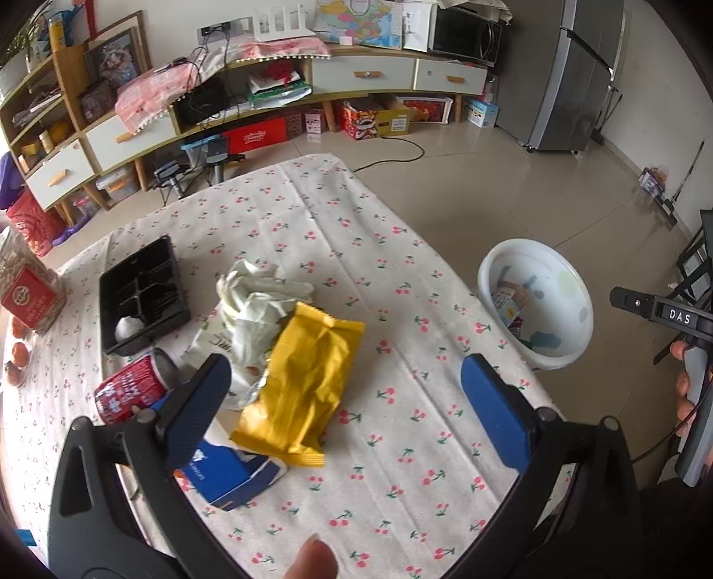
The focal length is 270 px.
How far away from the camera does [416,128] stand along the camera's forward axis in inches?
47.04

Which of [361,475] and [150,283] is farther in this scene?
[150,283]

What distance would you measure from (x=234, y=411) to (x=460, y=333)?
0.216 m

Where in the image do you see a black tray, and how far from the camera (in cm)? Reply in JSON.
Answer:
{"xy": [143, 294], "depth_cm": 23.6}

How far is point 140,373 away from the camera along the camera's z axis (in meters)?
0.164

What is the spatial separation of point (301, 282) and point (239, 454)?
170 millimetres

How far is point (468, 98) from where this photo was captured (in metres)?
1.258

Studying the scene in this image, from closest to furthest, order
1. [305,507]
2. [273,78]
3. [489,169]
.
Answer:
[305,507] < [273,78] < [489,169]

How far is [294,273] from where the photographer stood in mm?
281

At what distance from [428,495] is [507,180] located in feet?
3.921

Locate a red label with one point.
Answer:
[27, 290]

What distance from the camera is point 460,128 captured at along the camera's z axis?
49.15 inches

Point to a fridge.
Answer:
[566,76]

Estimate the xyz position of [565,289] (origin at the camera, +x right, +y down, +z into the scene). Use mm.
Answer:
(334, 15, 315)

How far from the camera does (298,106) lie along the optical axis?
1.029m

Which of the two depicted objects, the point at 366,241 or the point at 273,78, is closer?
the point at 366,241

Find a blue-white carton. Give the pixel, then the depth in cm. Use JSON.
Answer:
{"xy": [232, 472], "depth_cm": 15.0}

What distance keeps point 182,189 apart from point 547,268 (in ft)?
3.737

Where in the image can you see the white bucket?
[490, 276]

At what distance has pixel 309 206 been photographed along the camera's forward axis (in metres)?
0.336

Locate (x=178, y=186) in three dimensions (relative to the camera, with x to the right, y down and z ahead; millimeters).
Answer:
(-610, -343, 834)

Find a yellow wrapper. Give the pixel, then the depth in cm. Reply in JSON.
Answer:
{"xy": [308, 379], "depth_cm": 18.9}

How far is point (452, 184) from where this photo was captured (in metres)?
0.917
